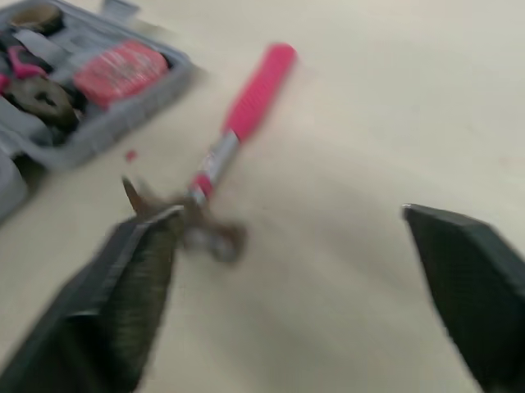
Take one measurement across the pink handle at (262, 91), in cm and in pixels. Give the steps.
Real size ~ 2.1 cm
Edges: (249, 83), (273, 98)
Size in the image = sqrt((273 - 249)**2 + (98 - 83)**2) = 28 px
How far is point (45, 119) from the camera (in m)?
0.20
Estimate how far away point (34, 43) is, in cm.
25.3
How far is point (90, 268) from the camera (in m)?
0.06
